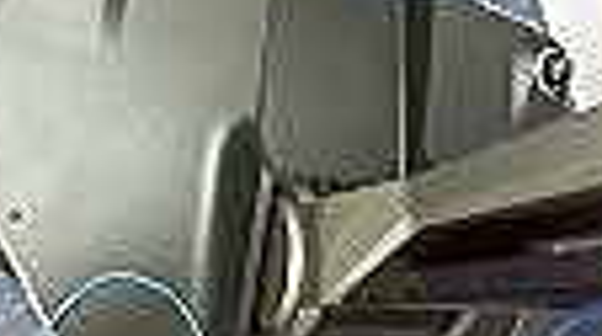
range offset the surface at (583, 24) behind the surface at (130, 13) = 57.3 cm
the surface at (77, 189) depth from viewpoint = 35.4 cm
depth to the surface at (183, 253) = 38.5 cm
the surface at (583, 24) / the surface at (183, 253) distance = 91.8 cm
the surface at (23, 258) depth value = 32.9 cm
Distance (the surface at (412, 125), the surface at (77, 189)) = 34.4 cm
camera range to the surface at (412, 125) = 52.8 cm
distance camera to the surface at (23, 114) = 34.2 cm
